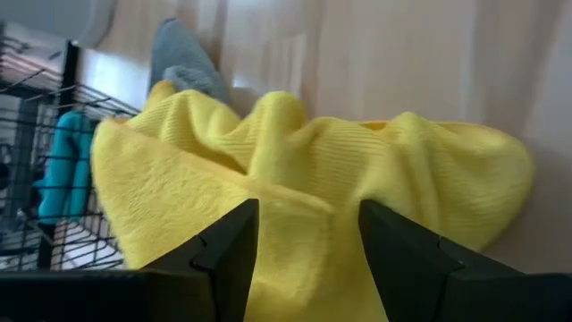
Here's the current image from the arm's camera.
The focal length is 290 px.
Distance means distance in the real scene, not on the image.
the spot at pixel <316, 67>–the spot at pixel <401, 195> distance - 4.4 inches
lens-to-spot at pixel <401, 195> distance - 4.2 inches
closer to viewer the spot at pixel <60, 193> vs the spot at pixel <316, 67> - The spot at pixel <316, 67>
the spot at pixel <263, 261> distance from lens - 4.7 inches
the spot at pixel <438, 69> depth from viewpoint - 5.6 inches
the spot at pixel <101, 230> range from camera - 15.0 inches
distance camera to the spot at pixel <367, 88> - 6.5 inches
